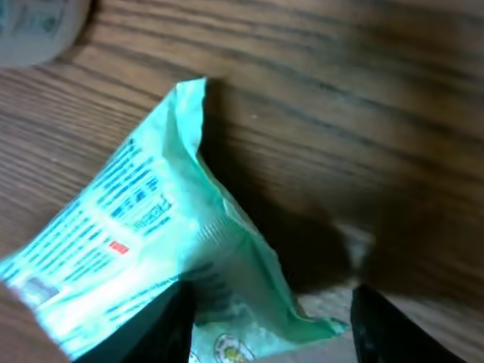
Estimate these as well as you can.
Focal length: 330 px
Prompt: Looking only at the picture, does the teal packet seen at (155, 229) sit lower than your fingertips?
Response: no

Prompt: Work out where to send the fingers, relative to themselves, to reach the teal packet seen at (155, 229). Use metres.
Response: left: 0.034 meters, up: 0.019 meters, forward: 0.007 meters

